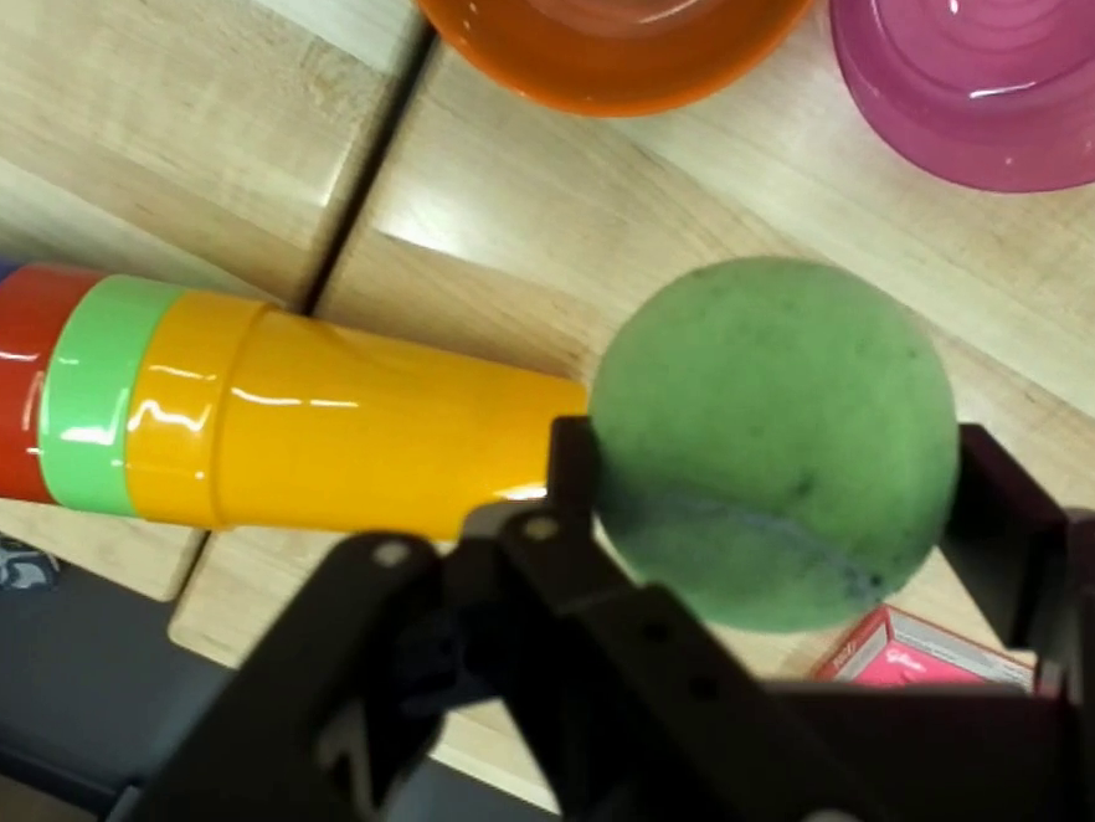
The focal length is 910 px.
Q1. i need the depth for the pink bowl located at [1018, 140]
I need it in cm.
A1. 27.6 cm.

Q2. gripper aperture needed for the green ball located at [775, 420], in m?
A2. 0.055 m.

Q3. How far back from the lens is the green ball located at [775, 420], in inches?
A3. 5.0 in.

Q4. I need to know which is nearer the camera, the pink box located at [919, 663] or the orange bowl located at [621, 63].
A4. The orange bowl.

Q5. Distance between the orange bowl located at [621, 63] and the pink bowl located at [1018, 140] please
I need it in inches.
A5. 4.8 in.

